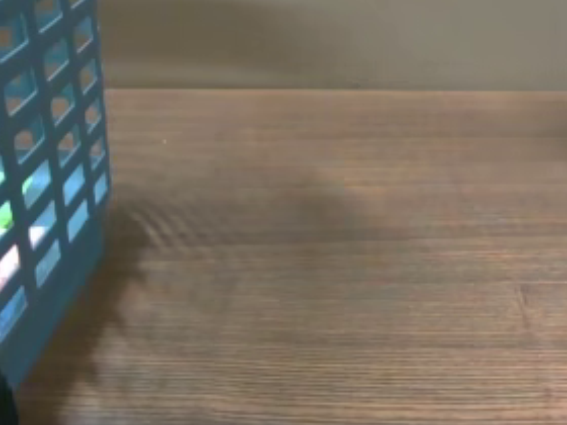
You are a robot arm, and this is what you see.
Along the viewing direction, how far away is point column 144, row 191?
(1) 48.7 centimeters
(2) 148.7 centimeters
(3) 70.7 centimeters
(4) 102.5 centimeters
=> 1
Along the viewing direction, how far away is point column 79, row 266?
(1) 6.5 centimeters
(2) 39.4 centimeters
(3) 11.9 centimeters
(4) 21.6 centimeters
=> 2
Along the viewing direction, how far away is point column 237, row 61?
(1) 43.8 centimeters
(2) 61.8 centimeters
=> 2
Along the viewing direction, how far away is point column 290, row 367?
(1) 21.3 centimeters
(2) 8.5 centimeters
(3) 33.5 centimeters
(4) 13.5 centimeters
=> 3
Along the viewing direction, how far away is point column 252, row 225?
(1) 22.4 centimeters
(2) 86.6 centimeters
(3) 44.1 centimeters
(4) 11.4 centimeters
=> 3
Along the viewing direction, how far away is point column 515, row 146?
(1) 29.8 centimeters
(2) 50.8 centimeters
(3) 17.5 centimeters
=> 2
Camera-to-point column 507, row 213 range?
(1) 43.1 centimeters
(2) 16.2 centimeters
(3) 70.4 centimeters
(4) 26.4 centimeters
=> 1
